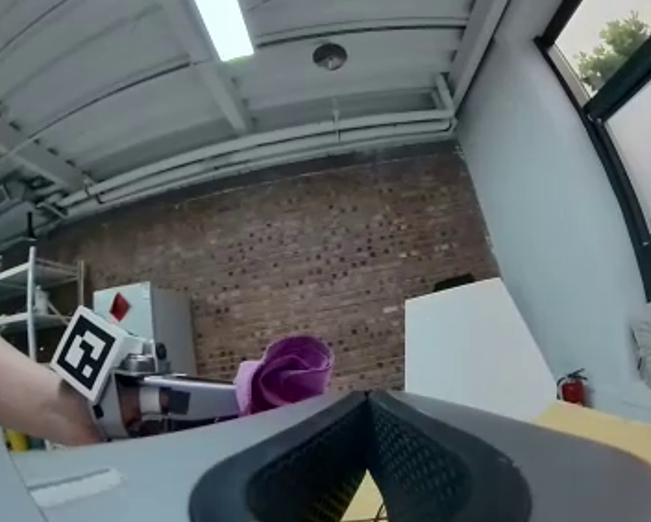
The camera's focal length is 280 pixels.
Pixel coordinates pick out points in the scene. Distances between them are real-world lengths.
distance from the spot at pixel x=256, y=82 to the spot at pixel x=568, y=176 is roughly 224.3 centimetres
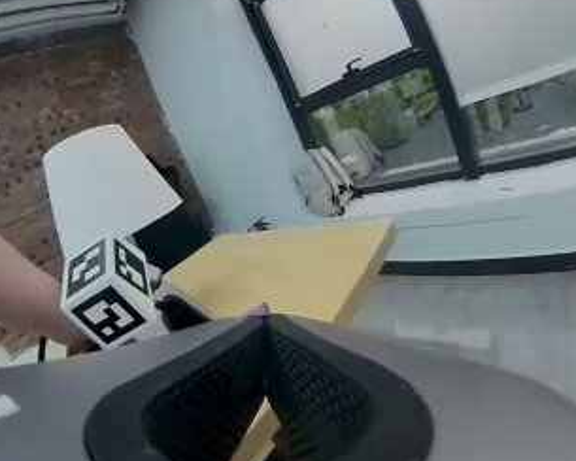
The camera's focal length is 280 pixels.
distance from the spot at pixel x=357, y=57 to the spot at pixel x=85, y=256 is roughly 157.7 centimetres
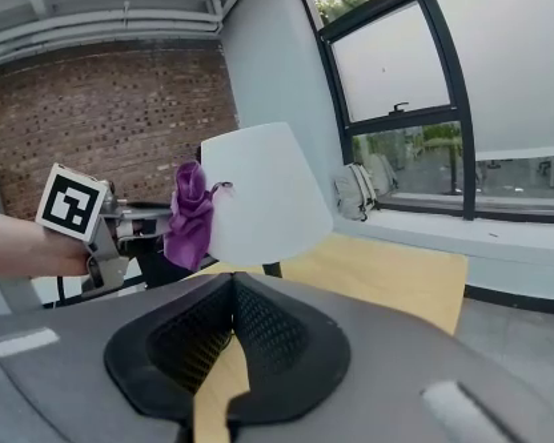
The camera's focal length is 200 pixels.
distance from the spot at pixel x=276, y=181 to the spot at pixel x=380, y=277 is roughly 36.5 centimetres
